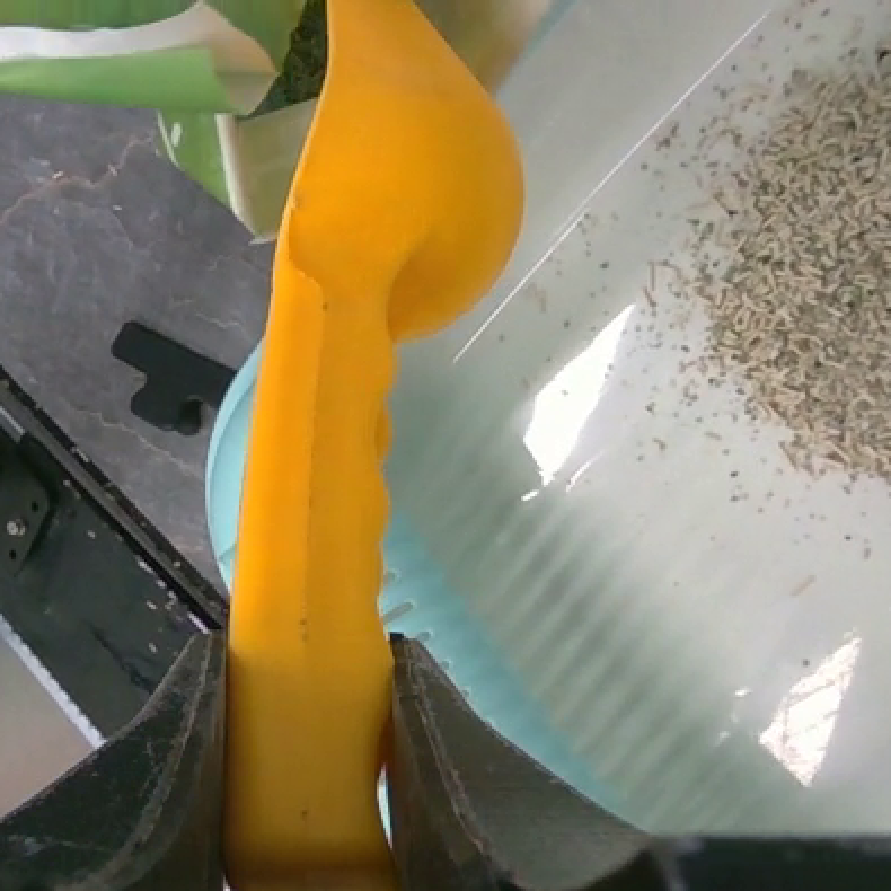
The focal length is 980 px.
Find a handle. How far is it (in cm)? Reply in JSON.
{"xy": [305, 844], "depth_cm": 11.8}
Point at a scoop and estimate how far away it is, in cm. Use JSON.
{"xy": [404, 190], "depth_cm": 16.2}
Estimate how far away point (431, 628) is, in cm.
36.4
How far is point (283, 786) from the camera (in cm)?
12.0
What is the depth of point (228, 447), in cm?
37.9
